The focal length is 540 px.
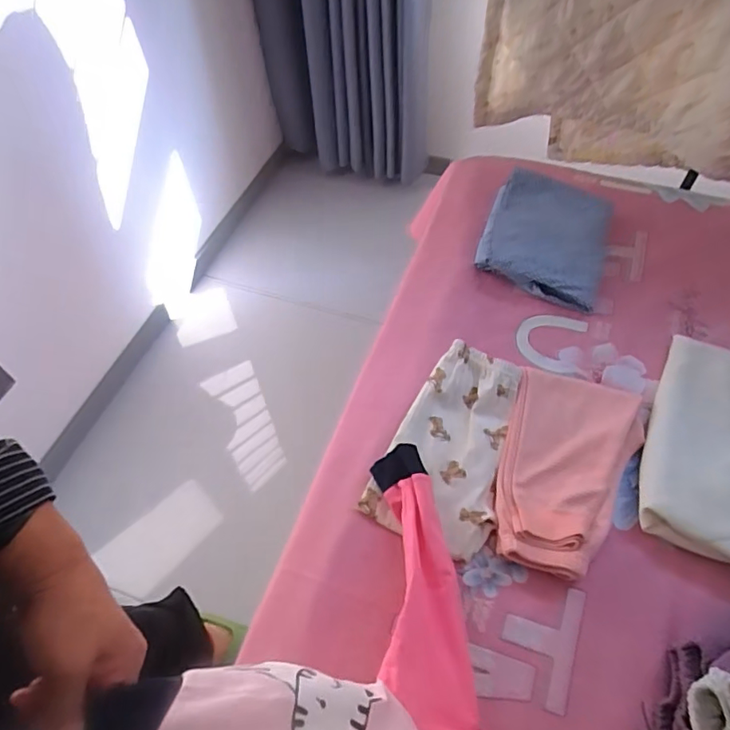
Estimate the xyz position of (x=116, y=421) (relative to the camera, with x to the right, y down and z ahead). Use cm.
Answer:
(-66.5, 15.1, 143.7)

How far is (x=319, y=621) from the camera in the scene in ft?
1.975

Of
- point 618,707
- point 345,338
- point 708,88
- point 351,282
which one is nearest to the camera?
point 618,707

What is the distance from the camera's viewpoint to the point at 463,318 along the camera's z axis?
0.819 metres

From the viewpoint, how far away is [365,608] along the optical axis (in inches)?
23.53

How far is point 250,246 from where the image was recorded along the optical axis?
153.3cm

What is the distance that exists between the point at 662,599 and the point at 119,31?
4.106 feet

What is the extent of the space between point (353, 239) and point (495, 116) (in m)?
0.506

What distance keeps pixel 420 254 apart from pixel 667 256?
403mm

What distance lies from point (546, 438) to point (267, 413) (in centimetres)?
166.9

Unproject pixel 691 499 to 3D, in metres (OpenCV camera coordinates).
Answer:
(0.380, 0.156, 0.622)

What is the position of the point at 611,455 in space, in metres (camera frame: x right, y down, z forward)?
(0.303, 0.111, 0.658)

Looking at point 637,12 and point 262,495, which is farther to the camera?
point 262,495

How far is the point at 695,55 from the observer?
99.7 centimetres

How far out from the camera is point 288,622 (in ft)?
1.996

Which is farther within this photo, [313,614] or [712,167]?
[712,167]

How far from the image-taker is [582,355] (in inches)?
30.10

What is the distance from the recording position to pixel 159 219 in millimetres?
1268

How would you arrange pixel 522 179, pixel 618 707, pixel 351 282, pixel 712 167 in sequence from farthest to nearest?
1. pixel 351 282
2. pixel 712 167
3. pixel 522 179
4. pixel 618 707

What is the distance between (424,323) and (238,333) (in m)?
1.067

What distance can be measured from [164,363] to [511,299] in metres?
0.995

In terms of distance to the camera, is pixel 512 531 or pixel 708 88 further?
pixel 708 88

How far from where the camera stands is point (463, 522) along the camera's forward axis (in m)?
0.630
